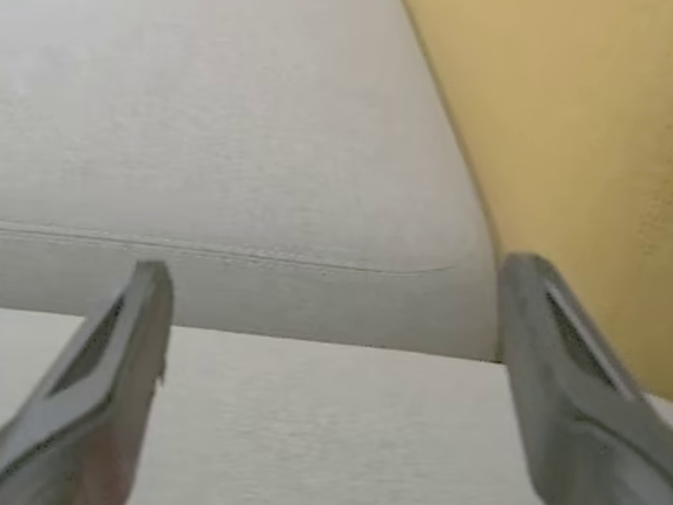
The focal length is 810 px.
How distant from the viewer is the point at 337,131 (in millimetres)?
637

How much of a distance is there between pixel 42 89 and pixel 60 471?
56.4cm

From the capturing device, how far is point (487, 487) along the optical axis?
0.35 meters

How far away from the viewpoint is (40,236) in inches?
19.91

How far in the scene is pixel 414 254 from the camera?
562 millimetres

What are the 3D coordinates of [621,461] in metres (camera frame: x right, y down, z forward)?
(0.028, 0.020, 0.081)

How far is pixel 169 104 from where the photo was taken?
603 mm

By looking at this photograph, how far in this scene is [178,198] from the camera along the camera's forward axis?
535 mm

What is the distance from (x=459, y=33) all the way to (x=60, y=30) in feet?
1.31

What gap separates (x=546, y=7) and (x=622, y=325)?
0.26 meters

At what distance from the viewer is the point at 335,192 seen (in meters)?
0.57

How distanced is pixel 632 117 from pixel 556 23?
14.2cm

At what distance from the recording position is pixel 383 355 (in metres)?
0.44

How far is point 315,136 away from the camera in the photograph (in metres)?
0.62

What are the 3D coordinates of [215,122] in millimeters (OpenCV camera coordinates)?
(-90, -97, 599)

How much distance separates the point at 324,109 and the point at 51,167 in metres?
0.23

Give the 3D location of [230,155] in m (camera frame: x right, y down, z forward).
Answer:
(-0.076, -0.069, 0.572)

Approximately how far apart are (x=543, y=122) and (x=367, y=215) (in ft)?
0.49
